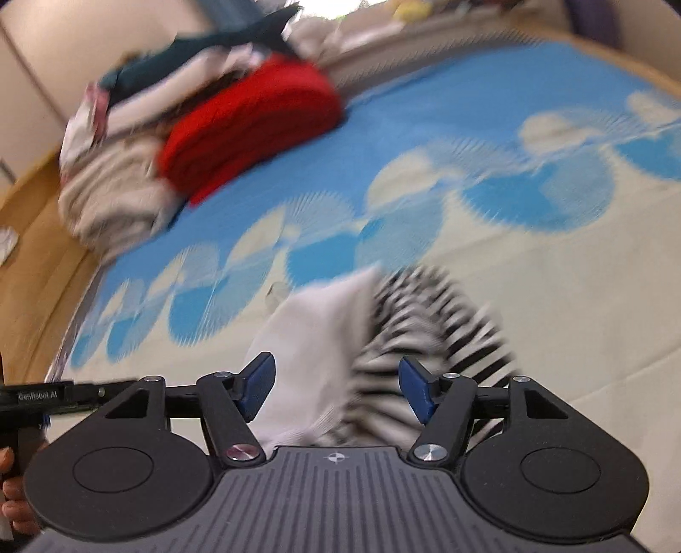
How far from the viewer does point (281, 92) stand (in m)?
0.729

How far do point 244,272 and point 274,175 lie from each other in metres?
0.348

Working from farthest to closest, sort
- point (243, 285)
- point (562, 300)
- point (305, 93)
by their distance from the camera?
1. point (305, 93)
2. point (243, 285)
3. point (562, 300)

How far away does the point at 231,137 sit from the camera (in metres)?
0.799

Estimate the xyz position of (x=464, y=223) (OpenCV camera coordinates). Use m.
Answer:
(0.172, -0.084, 0.398)

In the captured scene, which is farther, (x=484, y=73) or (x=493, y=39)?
(x=493, y=39)

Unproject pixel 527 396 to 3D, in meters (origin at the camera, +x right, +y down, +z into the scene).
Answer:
(0.055, 0.032, 0.076)

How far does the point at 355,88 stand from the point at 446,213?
86.8 cm

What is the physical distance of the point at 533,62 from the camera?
2.021 ft

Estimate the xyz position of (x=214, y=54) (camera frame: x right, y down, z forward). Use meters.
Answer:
(-0.386, -0.728, 0.755)

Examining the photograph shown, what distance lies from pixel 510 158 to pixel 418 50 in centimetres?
94.6

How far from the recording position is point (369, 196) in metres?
0.537

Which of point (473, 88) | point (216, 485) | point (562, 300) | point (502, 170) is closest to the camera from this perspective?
point (216, 485)

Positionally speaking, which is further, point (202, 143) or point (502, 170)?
point (202, 143)

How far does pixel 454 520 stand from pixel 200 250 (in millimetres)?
781

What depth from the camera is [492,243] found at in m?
0.355

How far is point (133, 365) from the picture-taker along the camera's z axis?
1.869ft

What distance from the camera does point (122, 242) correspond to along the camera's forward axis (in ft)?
3.425

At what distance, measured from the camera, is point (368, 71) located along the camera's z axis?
109.5 cm

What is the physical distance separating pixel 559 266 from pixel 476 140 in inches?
12.75

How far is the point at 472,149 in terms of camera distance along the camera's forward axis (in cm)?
48.9

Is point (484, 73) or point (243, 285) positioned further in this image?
point (484, 73)

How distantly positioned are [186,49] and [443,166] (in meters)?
0.941
